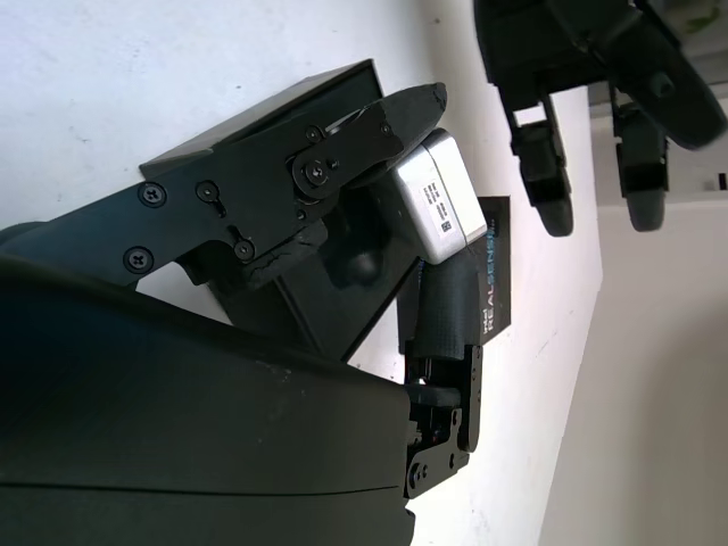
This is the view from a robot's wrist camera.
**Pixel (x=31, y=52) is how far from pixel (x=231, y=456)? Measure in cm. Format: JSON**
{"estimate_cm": 12.2}

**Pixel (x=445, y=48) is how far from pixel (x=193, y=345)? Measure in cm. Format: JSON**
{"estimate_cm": 29.7}

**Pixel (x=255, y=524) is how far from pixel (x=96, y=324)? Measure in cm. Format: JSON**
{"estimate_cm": 3.7}

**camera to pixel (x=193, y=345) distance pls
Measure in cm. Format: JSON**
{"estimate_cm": 5.9}

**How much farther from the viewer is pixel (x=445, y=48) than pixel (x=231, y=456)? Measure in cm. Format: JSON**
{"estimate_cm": 23.6}

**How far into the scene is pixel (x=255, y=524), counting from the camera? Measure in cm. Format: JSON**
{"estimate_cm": 6.5}

